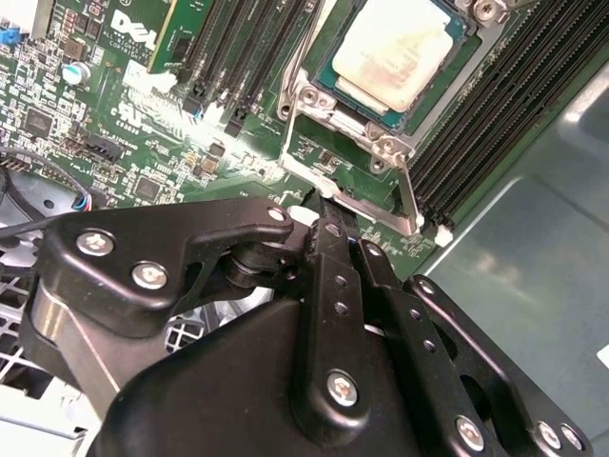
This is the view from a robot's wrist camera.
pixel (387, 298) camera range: 10 cm
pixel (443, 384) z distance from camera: 7 cm
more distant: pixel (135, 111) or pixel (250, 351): Pixel (135, 111)
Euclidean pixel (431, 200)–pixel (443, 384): 15 cm
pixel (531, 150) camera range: 20 cm
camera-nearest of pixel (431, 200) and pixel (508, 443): Pixel (508, 443)
